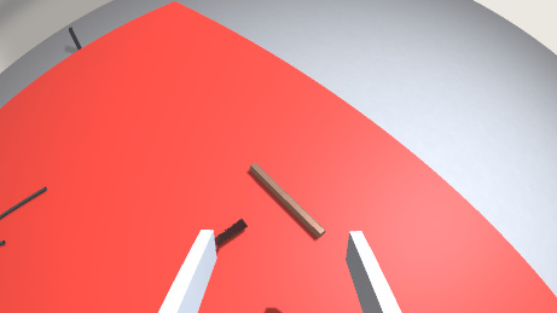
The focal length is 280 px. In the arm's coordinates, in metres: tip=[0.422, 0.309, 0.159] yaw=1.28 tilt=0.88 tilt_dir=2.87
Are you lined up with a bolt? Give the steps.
Bolt: at (230, 232)
Where the gripper would land if it went straight down: (283, 276)
Offset right in the picture ~ -0.036 m
Offset up in the picture ~ 0.028 m
Picture right, in the arm's axes = (cos(yaw), sin(yaw)) = (cos(1.28), sin(1.28)) = (0.287, 0.958)
Picture up, in the arm's axes = (-sin(yaw), cos(yaw)) = (-0.958, 0.287)
Move = offset right * picture right + offset up * picture up = -0.036 * (0.287, 0.958) + 0.028 * (-0.958, 0.287) = (-0.037, -0.026) m
Goal = tip + move = (0.422, 0.309) + (-0.037, -0.026) = (0.385, 0.283) m
Length of the move = sqrt((-0.037)**2 + (-0.026)**2) = 0.045 m
Lined up (within 0.02 m)? 0.045 >= 0.02, so no
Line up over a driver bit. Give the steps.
Driver bit: at (288, 201)
Where the gripper would land if it went straight down: (283, 276)
Offset right in the picture ~ 0.003 m
Offset up in the picture ~ 0.053 m
Picture right, in the arm's axes = (cos(yaw), sin(yaw)) = (cos(1.28), sin(1.28)) = (0.287, 0.958)
Picture up, in the arm's axes = (-sin(yaw), cos(yaw)) = (-0.958, 0.287)
Move = offset right * picture right + offset up * picture up = 0.003 * (0.287, 0.958) + 0.053 * (-0.958, 0.287) = (-0.050, 0.018) m
Goal = tip + move = (0.422, 0.309) + (-0.050, 0.018) = (0.372, 0.327) m
Length of the move = sqrt((-0.050)**2 + 0.018**2) = 0.053 m
Lined up before moving (within 0.02 m)? 0.053 >= 0.02, so no
